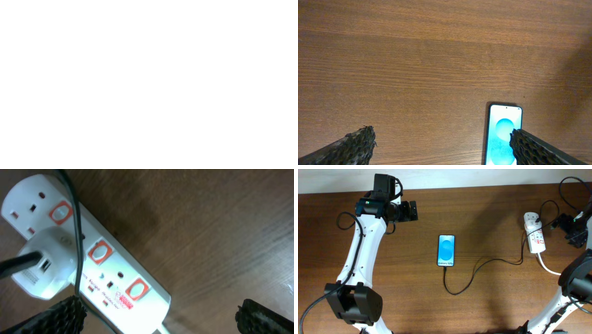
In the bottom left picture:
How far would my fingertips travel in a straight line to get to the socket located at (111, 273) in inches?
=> 3.8 inches
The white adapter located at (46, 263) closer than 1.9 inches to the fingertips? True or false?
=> false
